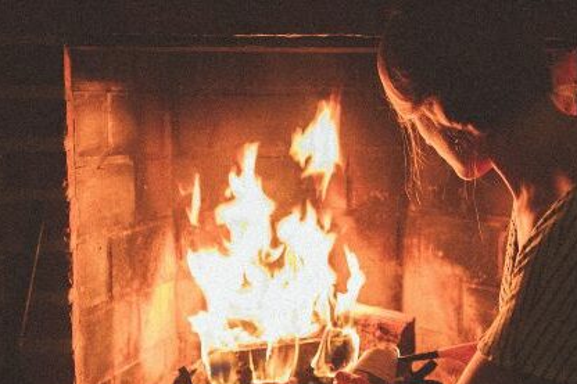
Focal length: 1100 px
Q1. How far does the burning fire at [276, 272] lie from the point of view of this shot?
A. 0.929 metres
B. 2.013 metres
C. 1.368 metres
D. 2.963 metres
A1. B. 2.013 metres

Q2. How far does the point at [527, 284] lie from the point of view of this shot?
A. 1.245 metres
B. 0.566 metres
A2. A. 1.245 metres

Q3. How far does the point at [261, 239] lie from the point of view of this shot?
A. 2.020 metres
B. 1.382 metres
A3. A. 2.020 metres

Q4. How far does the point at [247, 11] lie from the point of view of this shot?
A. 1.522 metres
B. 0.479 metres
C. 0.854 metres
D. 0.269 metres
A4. A. 1.522 metres

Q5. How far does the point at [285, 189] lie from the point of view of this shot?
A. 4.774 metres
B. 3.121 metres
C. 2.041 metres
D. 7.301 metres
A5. C. 2.041 metres

